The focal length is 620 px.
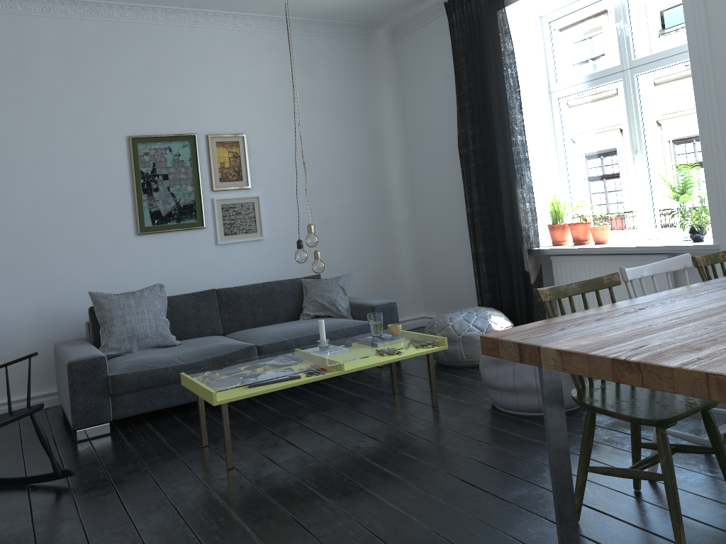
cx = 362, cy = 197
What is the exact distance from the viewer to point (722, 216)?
146 inches

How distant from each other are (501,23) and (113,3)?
312 centimetres

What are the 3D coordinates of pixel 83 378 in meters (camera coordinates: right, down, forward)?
(-1.68, 1.09, 3.74)

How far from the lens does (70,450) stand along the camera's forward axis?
3562 mm

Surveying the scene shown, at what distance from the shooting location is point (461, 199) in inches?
228

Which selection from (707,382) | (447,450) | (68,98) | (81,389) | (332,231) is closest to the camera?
(707,382)

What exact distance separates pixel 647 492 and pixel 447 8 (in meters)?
4.24

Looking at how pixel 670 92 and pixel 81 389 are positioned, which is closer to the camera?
pixel 81 389

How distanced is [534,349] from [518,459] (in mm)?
1221

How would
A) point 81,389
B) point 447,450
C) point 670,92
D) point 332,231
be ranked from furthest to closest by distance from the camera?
point 332,231, point 670,92, point 81,389, point 447,450

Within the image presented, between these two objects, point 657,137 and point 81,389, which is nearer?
point 81,389

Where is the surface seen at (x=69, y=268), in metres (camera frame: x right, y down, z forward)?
(-2.26, 0.54, 4.80)

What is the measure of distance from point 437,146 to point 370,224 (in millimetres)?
1014

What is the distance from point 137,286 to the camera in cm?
504

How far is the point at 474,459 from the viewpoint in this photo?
2830mm

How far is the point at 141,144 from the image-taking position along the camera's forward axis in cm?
516

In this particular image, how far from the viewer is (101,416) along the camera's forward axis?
377 cm

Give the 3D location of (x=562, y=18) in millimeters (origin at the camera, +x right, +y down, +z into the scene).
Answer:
(1681, -1508, 5259)

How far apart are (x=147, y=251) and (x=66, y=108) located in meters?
1.29

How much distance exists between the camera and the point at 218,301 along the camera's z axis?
16.4ft

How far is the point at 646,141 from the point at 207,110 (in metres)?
3.59

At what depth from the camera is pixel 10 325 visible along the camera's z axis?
4.58 m

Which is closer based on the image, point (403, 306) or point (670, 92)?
point (670, 92)
